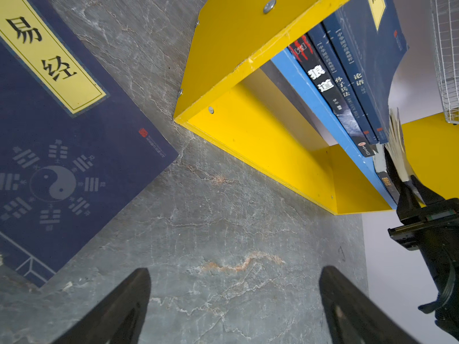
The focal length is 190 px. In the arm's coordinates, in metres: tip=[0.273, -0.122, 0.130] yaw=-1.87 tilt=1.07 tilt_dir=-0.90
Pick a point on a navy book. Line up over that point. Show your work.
Navy book: at (60, 149)
Going straight down, the gripper lands at: (133, 265)
Offset right in the picture ≈ -0.068 m
Offset up in the picture ≈ 0.078 m
Picture right, in the arm's axes = (cos(yaw), sin(yaw)) = (cos(-1.87), sin(-1.87)) = (-0.295, -0.956)
Picture up, in the arm's axes = (-sin(yaw), cos(yaw)) = (0.956, -0.295)
Move = offset right × picture right + offset up × picture up = -0.068 × (-0.295, -0.956) + 0.078 × (0.956, -0.295) = (0.095, 0.042) m
Target = tip + move = (0.273, -0.122) + (0.095, 0.042) = (0.368, -0.080) m
Distance to move = √(0.095² + 0.042²) = 0.104 m
Lined up to begin with (within 0.02 m)? 0.104 ≥ 0.02, so no
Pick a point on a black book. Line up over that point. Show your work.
Black book: at (303, 49)
Going straight down, the gripper lands at: (133, 265)
Offset right in the picture ≈ 0.042 m
Offset up in the picture ≈ 0.144 m
Picture right, in the arm's axes = (cos(yaw), sin(yaw)) = (cos(-1.87), sin(-1.87)) = (-0.295, -0.956)
Picture up, in the arm's axes = (-sin(yaw), cos(yaw)) = (0.956, -0.295)
Move = offset right × picture right + offset up × picture up = 0.042 × (-0.295, -0.956) + 0.144 × (0.956, -0.295) = (0.125, -0.083) m
Target = tip + move = (0.273, -0.122) + (0.125, -0.083) = (0.398, -0.205) m
Distance to move = √(0.125² + (-0.083)²) = 0.150 m
Lined up to begin with (within 0.02 m)? 0.150 ≥ 0.02, so no
